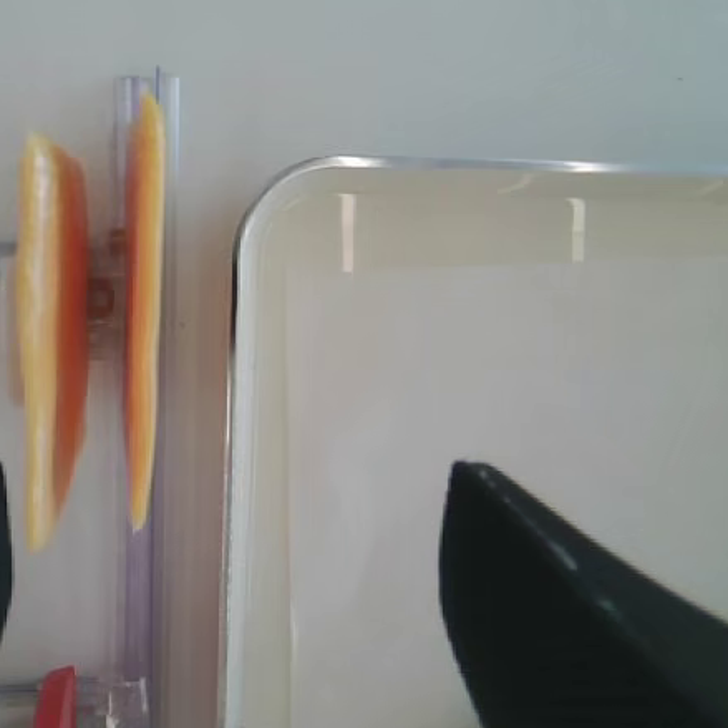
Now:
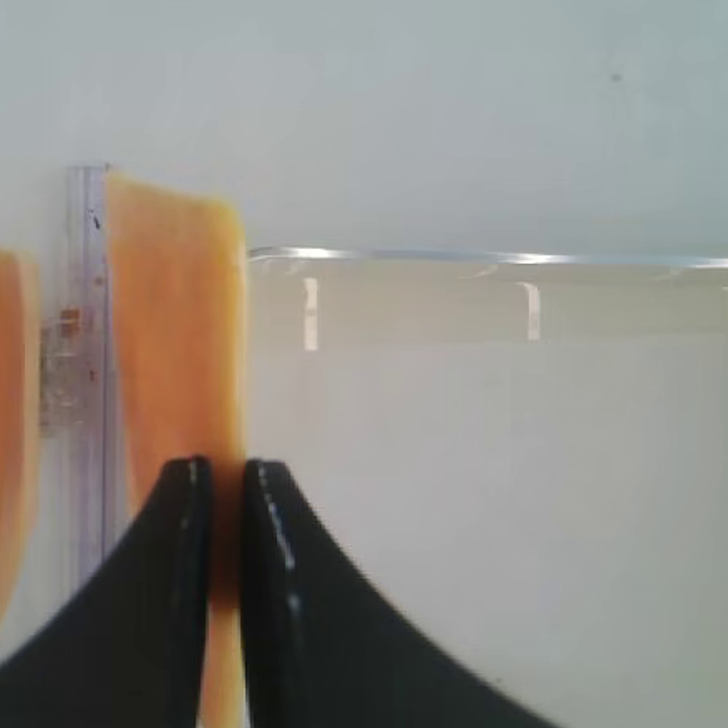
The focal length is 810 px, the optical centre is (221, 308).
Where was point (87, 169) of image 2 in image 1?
[134, 79]
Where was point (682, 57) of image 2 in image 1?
out of view
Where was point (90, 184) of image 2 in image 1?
[138, 95]
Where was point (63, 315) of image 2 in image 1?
[111, 234]
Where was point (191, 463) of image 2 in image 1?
on the gripper
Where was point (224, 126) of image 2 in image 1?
[271, 37]
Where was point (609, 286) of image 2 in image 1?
[654, 202]
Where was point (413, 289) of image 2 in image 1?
[459, 206]
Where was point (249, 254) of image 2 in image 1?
[298, 166]
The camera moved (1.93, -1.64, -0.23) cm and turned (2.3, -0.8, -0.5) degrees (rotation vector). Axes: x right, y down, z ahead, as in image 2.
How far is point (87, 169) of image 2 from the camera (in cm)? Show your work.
Same point in image 1: (134, 79)
Lens distortion: small
Without the rotation = (134, 79) rotated by (-2.3, 0.8, 0.5) degrees = (148, 113)
Shift in x = 148 − 87 = 61 px
Pixels from centre = 148 − 221 = -73 px
Depth = (focal length × move right − pixels from centre × move ahead) ÷ shift = (810 × 1.93 − (-73) × (-0.23)) ÷ 61 = (1563.3 − 16.79) ÷ 61 = 1546.51 ÷ 61 = 25.4 cm
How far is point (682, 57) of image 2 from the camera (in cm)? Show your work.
Same point in image 1: out of view, so can't triangulate
Estimated depth ≈ 27.9 cm
